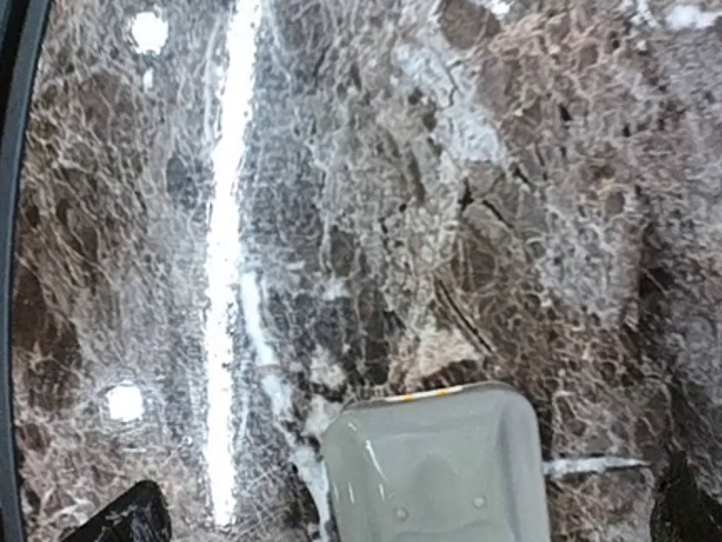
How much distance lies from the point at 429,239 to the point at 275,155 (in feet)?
0.144

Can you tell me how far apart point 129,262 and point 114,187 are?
0.021m

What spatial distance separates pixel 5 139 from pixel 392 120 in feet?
0.389

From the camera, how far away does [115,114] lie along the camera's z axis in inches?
5.76

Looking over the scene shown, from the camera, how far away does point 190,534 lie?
0.144 metres

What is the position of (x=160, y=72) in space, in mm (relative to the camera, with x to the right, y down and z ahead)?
(-56, -54, 145)

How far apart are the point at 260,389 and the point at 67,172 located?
0.269 feet

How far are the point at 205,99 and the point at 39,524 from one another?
139 millimetres

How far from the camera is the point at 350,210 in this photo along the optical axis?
14.0cm

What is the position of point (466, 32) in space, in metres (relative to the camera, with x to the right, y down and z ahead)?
(0.027, -0.062, 0.137)

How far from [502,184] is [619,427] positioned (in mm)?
70

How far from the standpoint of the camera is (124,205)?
146 millimetres

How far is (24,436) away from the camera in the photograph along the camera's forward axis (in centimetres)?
14.9

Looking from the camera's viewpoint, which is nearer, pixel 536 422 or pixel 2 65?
pixel 536 422

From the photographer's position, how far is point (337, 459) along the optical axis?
0.122m

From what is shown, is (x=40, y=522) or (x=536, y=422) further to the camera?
(x=40, y=522)

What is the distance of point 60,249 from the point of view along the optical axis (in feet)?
0.484

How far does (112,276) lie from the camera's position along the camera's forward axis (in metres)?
0.146

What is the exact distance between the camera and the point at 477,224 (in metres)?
0.137

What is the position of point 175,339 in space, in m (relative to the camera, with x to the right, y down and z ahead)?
(-0.048, 0.018, 0.144)
